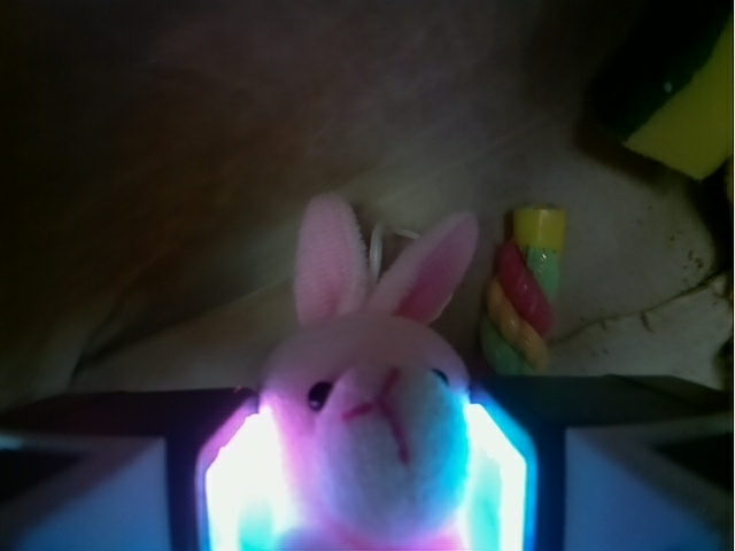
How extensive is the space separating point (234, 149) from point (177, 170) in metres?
0.01

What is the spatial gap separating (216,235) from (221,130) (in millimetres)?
24

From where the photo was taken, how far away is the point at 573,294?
3.71 inches

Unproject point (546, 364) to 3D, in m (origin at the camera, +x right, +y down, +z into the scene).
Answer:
(0.051, 0.022, 0.097)

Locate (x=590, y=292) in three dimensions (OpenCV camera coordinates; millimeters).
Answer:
(62, 3, 94)

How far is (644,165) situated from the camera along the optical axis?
87 millimetres

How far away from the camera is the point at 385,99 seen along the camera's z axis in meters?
0.08

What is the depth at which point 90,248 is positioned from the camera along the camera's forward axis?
0.09m

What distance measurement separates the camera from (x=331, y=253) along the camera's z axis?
7.9cm

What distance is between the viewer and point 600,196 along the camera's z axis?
0.09 metres

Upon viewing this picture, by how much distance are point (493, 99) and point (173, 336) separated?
9.5 cm

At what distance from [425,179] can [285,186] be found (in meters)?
0.03

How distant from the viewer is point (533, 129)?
0.09m

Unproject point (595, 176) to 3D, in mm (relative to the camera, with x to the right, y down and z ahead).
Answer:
(59, -25, 88)

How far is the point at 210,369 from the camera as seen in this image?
0.314ft

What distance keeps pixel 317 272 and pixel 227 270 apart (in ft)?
0.08

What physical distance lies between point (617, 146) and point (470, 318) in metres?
0.05

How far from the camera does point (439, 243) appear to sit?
0.08m
